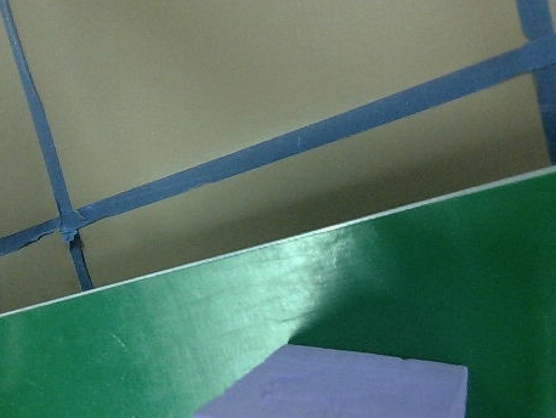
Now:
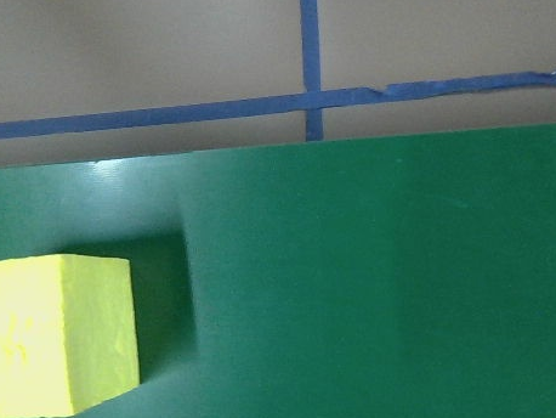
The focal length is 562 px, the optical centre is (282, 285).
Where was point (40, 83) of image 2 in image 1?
[160, 130]
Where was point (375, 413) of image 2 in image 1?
out of view
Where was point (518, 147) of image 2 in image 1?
out of view
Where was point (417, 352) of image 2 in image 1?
out of view
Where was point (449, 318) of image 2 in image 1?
out of view
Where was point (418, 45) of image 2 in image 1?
out of view
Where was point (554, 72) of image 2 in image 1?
out of view
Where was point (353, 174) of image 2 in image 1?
out of view
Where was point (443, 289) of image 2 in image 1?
out of view
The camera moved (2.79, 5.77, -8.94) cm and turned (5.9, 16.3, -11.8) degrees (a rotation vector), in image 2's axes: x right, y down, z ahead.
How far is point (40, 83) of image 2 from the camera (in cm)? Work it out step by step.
In image 1: (160, 130)
Lens distortion: small
With the camera's turn undone = (160, 130) rotated by (-5.9, -16.3, 11.8) degrees = (16, 138)
Disparity in y = 138 - 83 = 55 px
Pixels from centre = 138 - 285 = -147 px
Depth = (focal length × move down - pixels from centre × move ahead) / disparity = (562 × 5.77 - (-147) × (-8.94)) / 55 = (3242.74 - 1314.18) / 55 = 1928.56 / 55 = 35.1 cm
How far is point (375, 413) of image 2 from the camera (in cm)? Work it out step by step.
In image 1: out of view, so can't triangulate
Depth ≈ 24.5 cm
